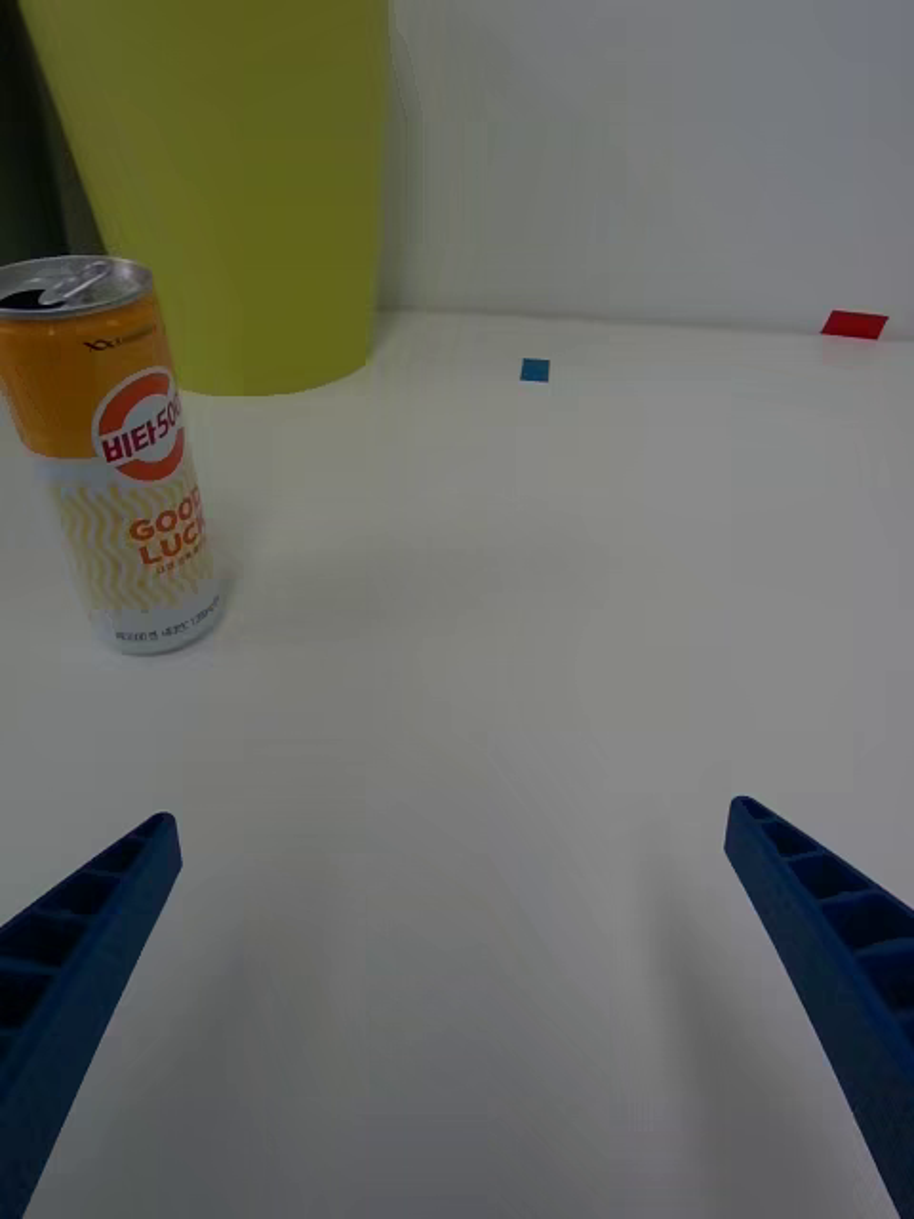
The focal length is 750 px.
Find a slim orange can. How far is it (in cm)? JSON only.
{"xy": [120, 459], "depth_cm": 23.3}
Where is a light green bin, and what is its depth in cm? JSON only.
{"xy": [223, 181], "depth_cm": 38.2}
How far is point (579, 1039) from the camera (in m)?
0.186
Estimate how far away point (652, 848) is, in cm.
22.9
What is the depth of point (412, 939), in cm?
20.5
